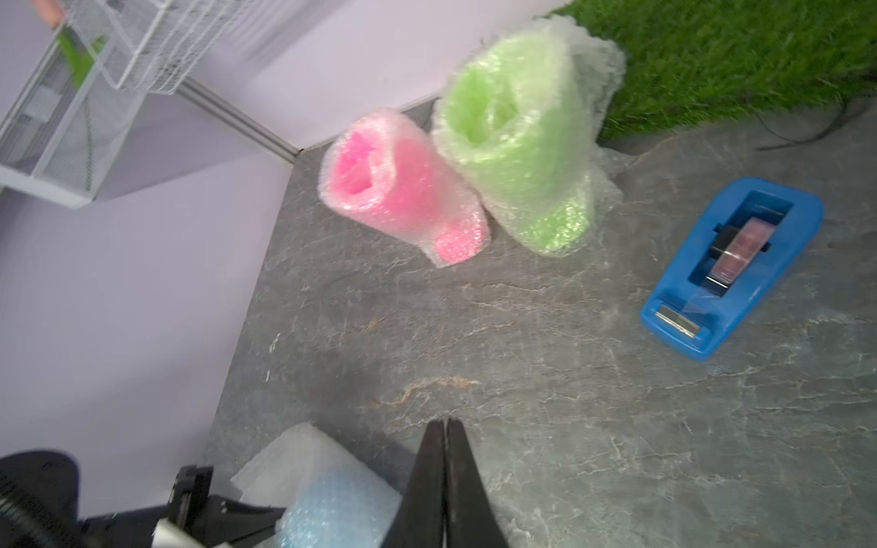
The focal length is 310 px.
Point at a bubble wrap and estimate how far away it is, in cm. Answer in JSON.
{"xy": [388, 183], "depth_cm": 24.2}
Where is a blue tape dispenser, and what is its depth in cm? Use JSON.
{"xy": [759, 221], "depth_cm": 19.4}
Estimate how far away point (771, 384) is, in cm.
20.8
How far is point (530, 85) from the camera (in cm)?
20.8
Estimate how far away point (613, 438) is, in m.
0.248
